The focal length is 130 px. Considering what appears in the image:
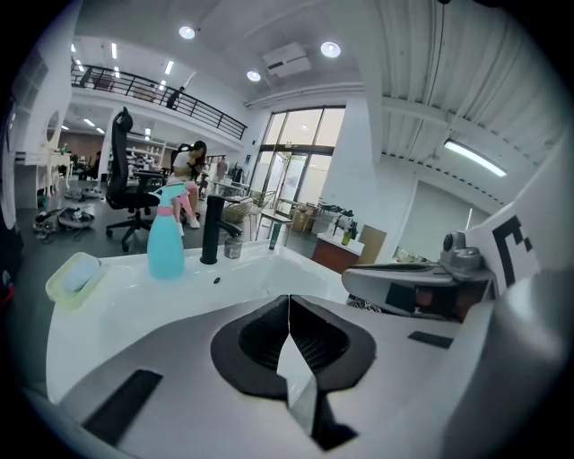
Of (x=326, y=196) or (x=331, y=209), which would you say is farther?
(x=326, y=196)

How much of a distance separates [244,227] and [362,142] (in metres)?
3.66

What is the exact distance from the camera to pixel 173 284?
0.22m

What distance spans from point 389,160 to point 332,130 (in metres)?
2.01

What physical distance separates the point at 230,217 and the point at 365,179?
3.28 meters

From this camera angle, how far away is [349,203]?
3.32 meters

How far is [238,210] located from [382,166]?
3.56 m

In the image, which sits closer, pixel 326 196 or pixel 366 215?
pixel 366 215

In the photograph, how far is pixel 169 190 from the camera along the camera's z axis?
0.20 meters

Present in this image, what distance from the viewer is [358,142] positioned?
3052 mm

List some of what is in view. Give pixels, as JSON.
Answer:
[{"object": "white counter", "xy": [134, 305]}]

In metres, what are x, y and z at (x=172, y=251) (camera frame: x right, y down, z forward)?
(-0.234, 0.045, 0.225)

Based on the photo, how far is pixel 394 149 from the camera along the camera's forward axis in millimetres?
2403

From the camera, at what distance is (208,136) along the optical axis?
12.953ft

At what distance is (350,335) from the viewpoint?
47mm

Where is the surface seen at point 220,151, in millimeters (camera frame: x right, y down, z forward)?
(-2798, -3249, 4811)

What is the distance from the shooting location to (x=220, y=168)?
453.3 centimetres

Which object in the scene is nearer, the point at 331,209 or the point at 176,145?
the point at 331,209
